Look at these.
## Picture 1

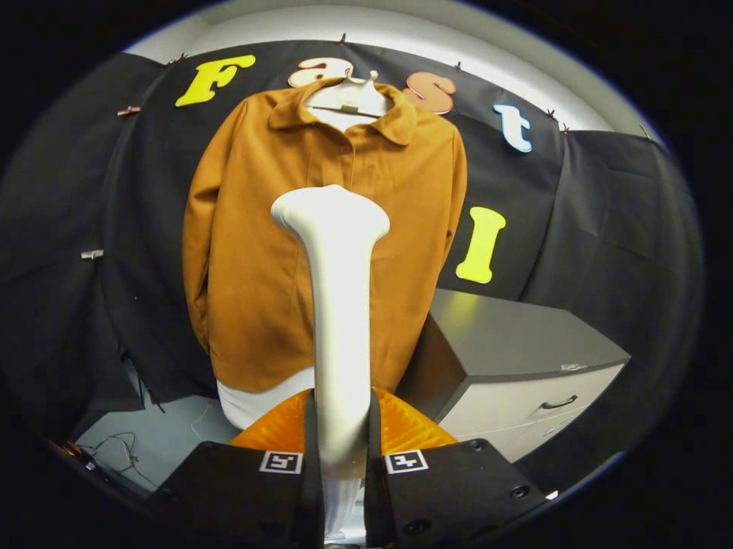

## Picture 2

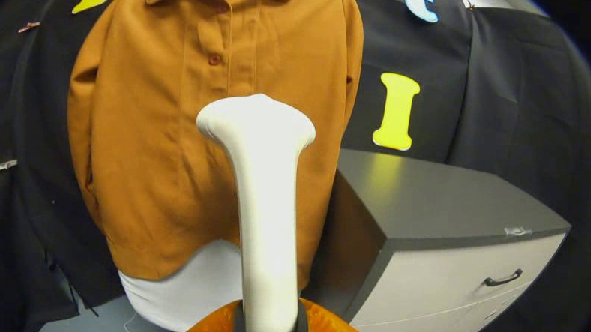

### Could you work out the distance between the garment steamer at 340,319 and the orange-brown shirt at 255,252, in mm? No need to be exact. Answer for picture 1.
276

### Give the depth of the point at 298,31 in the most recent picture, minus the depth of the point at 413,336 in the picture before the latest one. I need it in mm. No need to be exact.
-91

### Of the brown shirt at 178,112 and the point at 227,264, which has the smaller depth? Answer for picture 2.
brown shirt at 178,112

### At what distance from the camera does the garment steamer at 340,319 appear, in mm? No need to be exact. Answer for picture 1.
120

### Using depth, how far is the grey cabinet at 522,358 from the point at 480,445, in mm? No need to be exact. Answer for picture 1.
288

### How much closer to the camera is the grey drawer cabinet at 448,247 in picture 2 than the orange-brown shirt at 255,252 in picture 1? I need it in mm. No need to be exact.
146

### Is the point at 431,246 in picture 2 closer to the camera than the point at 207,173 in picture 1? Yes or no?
Yes

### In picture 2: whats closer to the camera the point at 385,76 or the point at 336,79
point at 336,79

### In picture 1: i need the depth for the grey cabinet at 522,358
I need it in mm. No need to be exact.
282

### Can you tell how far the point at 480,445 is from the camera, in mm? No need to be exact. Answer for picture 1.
63

